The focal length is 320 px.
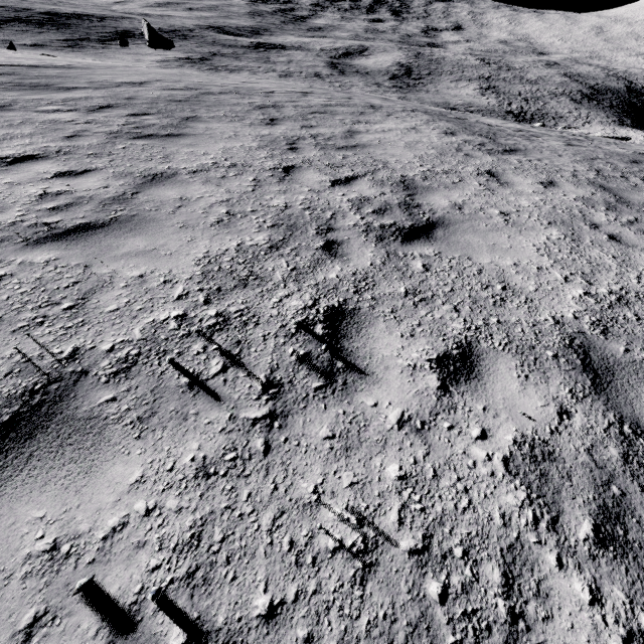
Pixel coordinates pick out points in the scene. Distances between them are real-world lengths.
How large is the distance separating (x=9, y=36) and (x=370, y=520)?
285ft

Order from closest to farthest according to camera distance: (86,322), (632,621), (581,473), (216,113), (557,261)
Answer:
(632,621) → (581,473) → (86,322) → (557,261) → (216,113)

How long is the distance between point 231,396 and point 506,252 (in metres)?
3.75

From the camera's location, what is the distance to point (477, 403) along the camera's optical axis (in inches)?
90.4

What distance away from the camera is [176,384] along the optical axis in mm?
2213

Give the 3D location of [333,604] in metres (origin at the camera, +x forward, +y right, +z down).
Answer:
(1.42, 0.05, 1.25)

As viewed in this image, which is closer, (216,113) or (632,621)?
(632,621)

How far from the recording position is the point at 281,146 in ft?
22.6

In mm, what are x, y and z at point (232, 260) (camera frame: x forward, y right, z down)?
(3266, -903, -628)

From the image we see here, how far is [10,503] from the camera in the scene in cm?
161

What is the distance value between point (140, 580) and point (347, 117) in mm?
11724

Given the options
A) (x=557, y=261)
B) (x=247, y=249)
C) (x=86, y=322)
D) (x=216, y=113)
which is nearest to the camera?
(x=86, y=322)

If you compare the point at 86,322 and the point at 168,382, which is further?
the point at 86,322

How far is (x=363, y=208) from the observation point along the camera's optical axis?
15.6ft

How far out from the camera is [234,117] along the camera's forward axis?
856 cm

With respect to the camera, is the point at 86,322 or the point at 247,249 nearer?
the point at 86,322

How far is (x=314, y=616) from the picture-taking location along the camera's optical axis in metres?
1.39

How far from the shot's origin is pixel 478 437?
6.86 feet

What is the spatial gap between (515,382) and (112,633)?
2.72m

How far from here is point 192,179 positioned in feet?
16.5

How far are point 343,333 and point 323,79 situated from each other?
71.0m

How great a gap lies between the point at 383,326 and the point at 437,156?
619cm

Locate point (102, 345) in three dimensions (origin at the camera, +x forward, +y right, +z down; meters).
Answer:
(2.41, -1.65, 0.18)
